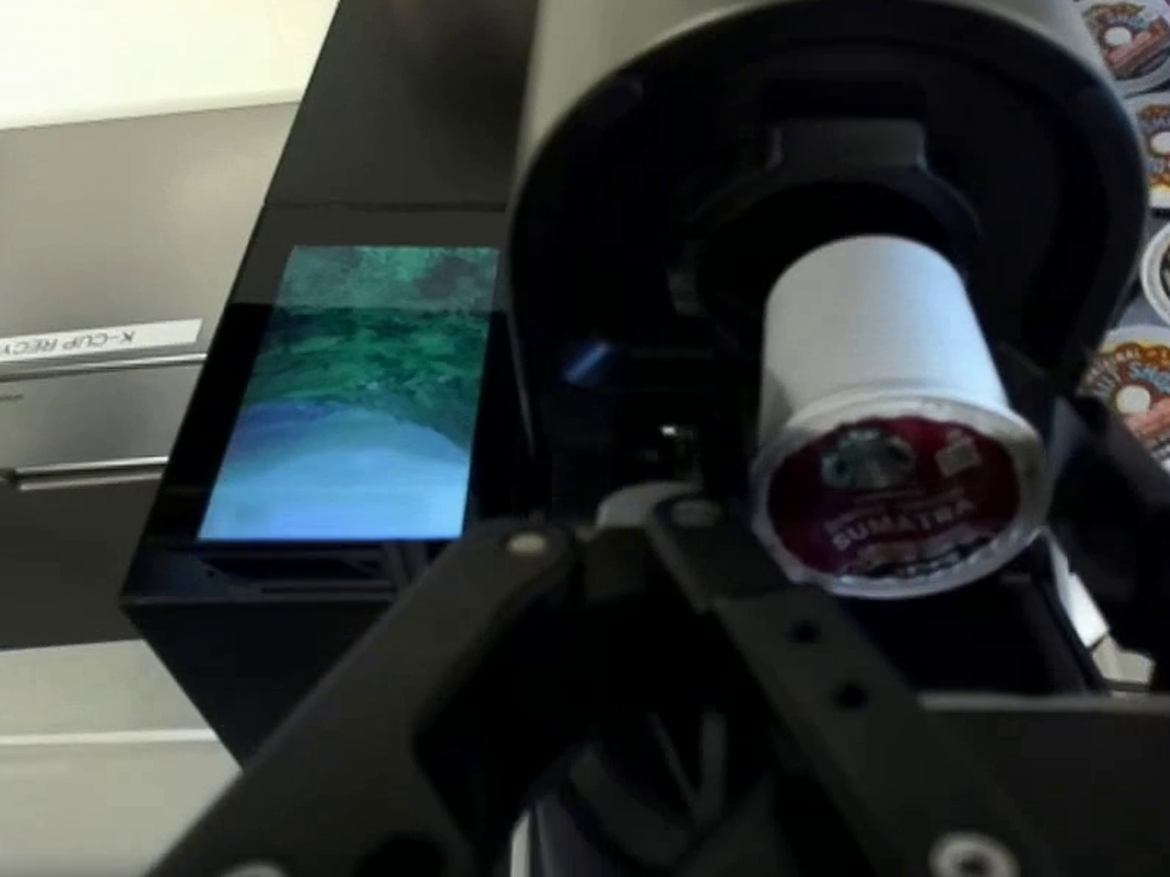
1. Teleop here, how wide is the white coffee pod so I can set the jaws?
About 0.038m
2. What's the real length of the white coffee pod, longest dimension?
About 0.058m
